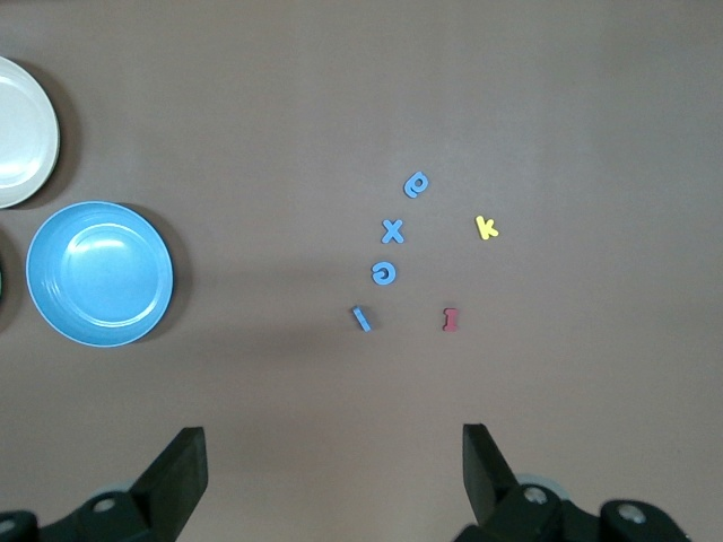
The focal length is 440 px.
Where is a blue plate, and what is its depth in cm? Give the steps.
Position in the image: (98, 270)
Edge pixels: (27, 273), (172, 273)
Span in the image = 172 − 27 = 145 px
True span ≈ 19.7 cm
Depth = focal length × true span / span in the image = 440 × 19.7 / 145 = 59.8 cm
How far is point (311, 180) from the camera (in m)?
0.593
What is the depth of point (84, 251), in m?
0.600
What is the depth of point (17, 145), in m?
0.590
